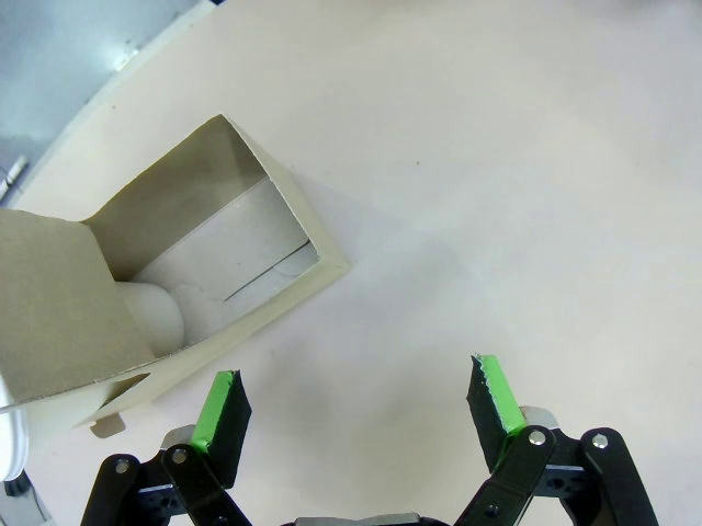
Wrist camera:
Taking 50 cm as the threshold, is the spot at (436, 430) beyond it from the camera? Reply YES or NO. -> NO.
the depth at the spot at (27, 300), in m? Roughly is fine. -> Close to 0.11 m.
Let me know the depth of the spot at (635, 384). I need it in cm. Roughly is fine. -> The depth is 21 cm.
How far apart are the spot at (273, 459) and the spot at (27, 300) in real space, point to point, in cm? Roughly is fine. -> That's roughly 19 cm.
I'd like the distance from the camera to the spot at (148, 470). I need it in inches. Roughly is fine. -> Looks like 3 in.
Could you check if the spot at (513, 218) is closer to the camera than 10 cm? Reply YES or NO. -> NO.
